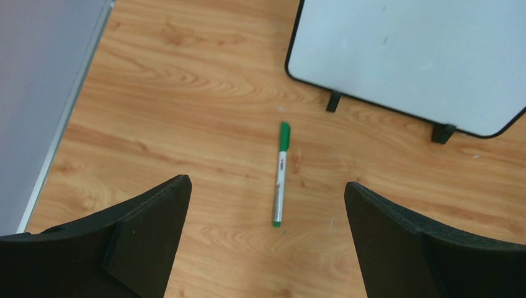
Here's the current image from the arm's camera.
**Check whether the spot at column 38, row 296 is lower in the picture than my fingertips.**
yes

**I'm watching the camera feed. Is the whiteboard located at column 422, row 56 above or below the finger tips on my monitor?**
above

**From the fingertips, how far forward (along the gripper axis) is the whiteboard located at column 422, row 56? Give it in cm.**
20.5

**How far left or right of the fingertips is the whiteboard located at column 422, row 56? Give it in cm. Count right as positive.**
+17.7

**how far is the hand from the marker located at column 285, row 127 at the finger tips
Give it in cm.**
23.0

